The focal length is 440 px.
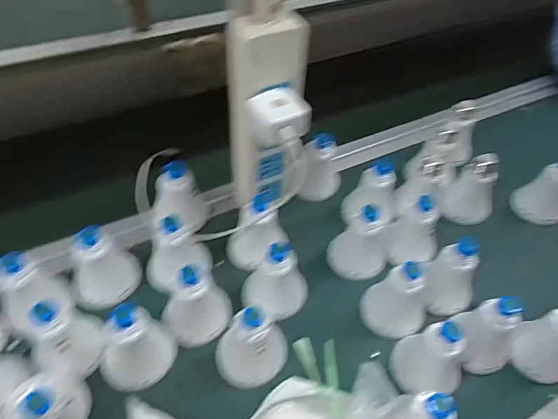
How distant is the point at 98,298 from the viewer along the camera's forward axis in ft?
1.540

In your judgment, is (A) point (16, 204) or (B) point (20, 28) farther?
(B) point (20, 28)

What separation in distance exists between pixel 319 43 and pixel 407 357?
79.3 cm

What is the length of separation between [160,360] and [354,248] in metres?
0.236

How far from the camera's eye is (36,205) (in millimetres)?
741

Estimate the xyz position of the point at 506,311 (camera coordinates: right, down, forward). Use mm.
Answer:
(214, 95, 404)

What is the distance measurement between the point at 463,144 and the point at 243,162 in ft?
1.153

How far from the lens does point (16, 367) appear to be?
1.348 ft

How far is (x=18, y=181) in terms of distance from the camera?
0.722 metres

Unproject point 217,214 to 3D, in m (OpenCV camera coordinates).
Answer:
(-0.077, 0.006, 0.555)

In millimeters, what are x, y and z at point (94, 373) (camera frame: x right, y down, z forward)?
(-175, 156, 422)

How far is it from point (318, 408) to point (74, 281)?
11.49 inches

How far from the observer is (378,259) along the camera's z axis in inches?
20.52

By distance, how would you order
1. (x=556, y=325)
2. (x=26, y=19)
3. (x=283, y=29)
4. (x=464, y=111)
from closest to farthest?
(x=283, y=29) → (x=556, y=325) → (x=464, y=111) → (x=26, y=19)

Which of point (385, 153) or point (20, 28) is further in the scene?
point (20, 28)

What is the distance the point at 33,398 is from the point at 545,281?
26.25 inches

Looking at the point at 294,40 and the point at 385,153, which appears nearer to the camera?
the point at 294,40

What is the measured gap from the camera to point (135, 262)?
1.612 ft

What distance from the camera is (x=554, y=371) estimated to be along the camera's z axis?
0.425 metres

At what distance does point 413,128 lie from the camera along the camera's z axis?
2.037 ft

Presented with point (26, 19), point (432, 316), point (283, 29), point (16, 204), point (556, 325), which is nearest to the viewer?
point (283, 29)

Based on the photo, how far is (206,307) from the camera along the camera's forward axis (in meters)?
0.454

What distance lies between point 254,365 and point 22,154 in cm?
54.5
